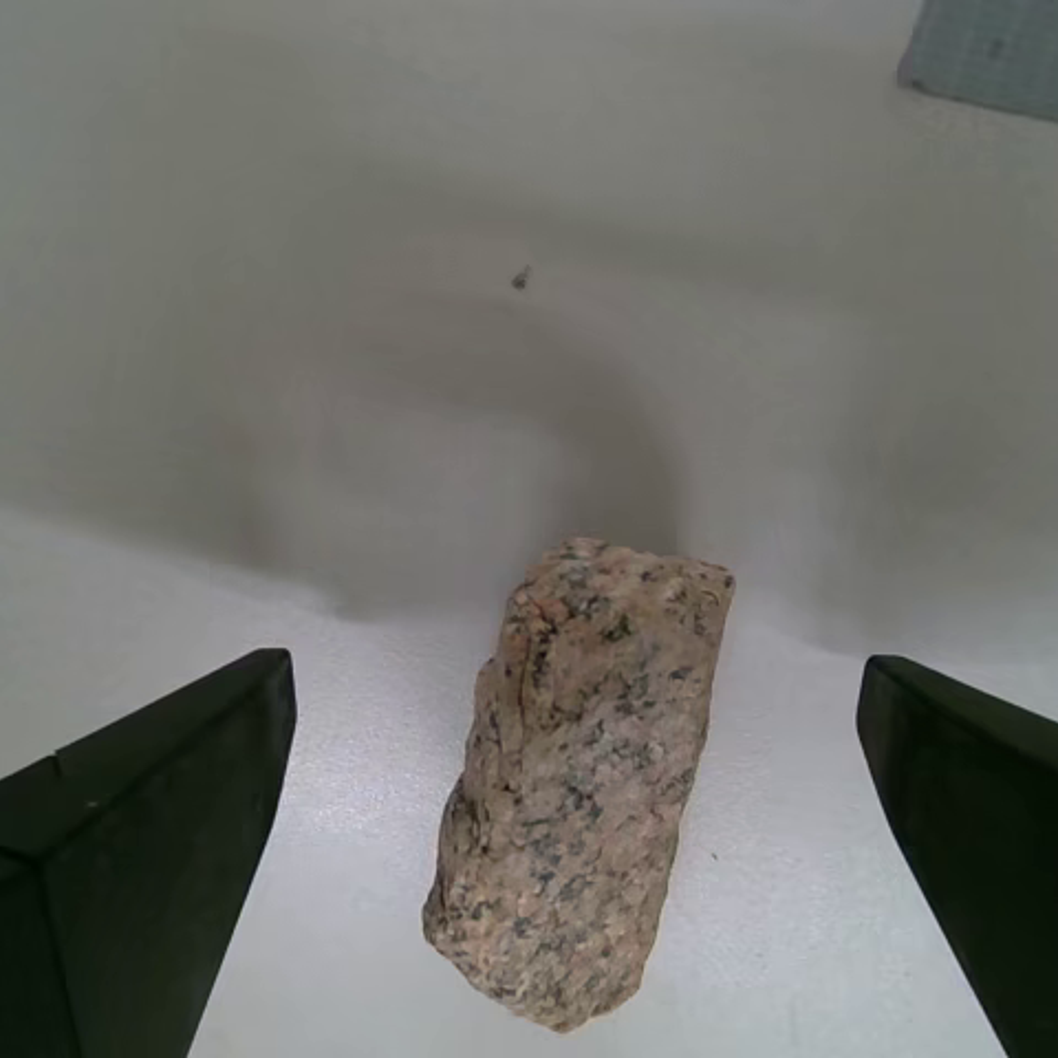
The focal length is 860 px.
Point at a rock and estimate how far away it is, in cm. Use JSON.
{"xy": [560, 827], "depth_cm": 8.7}
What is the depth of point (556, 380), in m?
0.113
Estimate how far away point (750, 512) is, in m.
0.115
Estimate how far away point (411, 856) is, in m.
0.129
